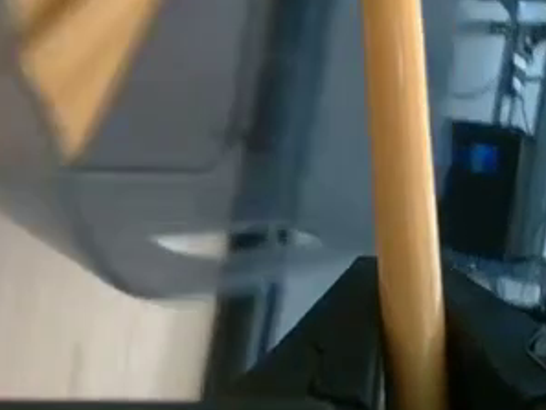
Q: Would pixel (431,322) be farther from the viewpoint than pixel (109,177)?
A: no
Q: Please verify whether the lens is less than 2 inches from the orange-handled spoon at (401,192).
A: no
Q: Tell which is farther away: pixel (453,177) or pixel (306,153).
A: Of pixel (453,177) and pixel (306,153), the more remote from the camera is pixel (453,177).
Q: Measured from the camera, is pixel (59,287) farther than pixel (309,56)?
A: no
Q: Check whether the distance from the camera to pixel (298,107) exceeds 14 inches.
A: no
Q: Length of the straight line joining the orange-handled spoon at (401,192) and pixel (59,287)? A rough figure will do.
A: Going straight from the orange-handled spoon at (401,192) to pixel (59,287) covers 5 inches.
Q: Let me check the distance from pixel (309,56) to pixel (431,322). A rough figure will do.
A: The vector from pixel (309,56) to pixel (431,322) has a length of 7 inches.
